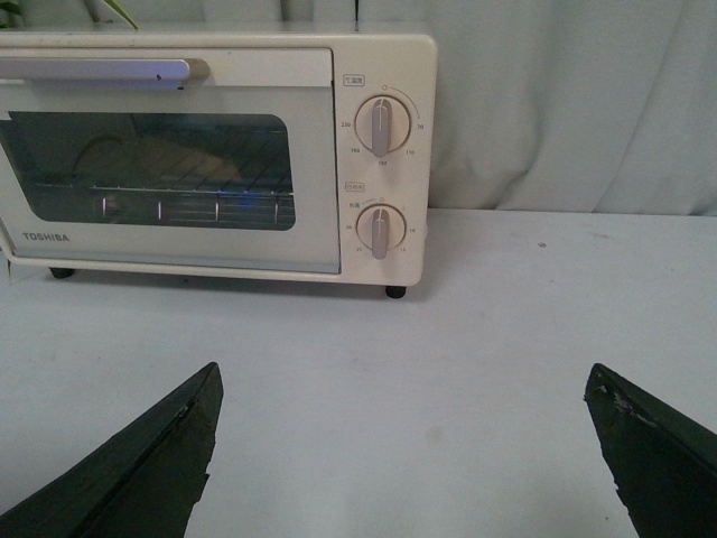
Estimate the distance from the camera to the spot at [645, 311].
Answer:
Its depth is about 380mm.
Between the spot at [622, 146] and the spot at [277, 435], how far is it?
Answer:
Roughly 469mm in a straight line.
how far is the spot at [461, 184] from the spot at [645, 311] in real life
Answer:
About 242mm apart.
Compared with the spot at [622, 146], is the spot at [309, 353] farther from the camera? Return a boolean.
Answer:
false
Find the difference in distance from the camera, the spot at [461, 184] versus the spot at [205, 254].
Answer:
Approximately 171mm.
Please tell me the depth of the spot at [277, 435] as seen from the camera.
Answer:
Around 269mm.
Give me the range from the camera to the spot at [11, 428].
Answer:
It's roughly 273mm from the lens.
